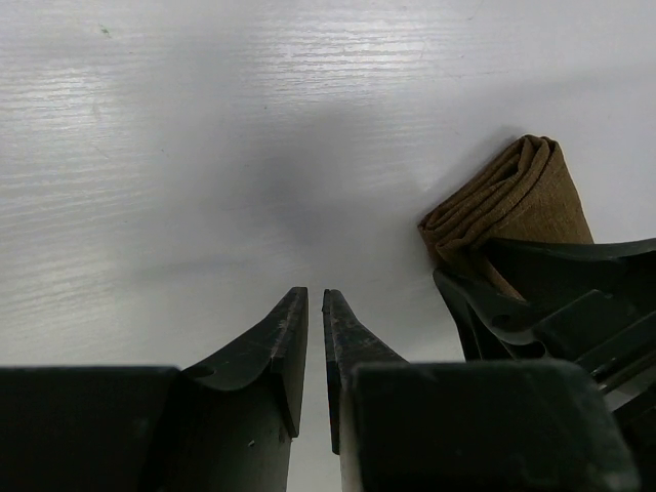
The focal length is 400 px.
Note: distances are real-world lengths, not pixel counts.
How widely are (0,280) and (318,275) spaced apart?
0.132 meters

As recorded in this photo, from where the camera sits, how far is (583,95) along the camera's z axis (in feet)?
0.743

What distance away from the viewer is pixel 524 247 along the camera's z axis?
188 millimetres

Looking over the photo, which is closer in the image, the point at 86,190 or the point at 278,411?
the point at 278,411

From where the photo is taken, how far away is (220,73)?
158 mm

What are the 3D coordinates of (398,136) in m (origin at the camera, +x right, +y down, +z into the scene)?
(0.033, -0.056, 0.194)

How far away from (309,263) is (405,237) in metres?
0.055

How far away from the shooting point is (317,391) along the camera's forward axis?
23.0 centimetres

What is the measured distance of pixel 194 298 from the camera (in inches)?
7.31

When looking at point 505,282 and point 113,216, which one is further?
point 505,282

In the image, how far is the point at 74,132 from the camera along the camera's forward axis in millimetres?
148

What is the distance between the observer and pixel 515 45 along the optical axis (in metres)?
0.200

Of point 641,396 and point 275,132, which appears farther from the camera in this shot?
point 275,132

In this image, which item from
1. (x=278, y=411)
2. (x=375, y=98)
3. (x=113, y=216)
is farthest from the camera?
(x=375, y=98)

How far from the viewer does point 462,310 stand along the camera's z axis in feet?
0.634

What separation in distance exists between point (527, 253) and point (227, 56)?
15.5 cm

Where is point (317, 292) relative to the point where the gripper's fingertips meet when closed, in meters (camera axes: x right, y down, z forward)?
(-0.001, 0.005, 0.058)

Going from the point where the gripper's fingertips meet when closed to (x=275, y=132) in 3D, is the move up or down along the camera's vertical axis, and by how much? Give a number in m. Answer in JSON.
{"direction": "up", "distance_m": 0.068}

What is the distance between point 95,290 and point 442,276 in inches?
6.42

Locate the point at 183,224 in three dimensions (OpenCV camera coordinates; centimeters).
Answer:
(-6.3, -1.2, 17.3)

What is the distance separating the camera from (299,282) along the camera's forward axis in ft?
0.664

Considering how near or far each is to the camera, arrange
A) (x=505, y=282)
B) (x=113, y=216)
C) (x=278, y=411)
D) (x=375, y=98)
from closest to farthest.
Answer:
(x=278, y=411) < (x=113, y=216) < (x=375, y=98) < (x=505, y=282)

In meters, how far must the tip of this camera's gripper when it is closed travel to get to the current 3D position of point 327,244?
0.055

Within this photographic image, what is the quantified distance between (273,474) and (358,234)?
0.137 metres

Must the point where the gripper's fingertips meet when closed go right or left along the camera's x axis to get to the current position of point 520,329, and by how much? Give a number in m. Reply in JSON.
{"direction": "right", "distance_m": 0.070}

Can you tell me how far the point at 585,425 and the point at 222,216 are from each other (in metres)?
0.164

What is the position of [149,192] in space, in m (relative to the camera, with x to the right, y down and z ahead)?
(-0.074, -0.024, 0.163)
